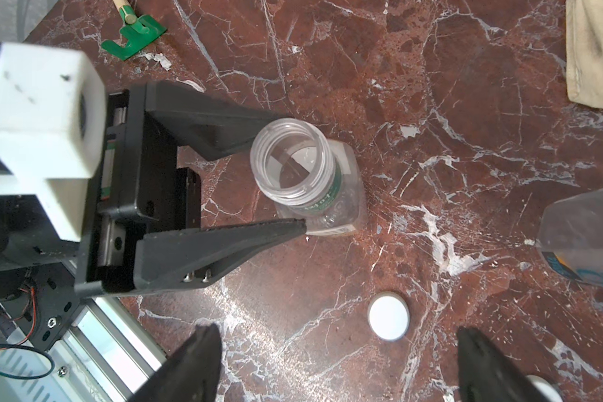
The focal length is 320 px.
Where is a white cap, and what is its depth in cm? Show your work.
Pixel: (388, 312)
Endpoints: (368, 316), (409, 316)
Size in pixels = 409 - 368 = 41 px
Physical size ≈ 3.9 cm
Distance from the camera = focal length × physical size / size in pixels = 320 × 3.9 / 41 = 30.4 cm
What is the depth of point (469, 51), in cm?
36.6
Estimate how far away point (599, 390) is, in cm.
27.7
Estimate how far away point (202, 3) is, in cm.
44.1
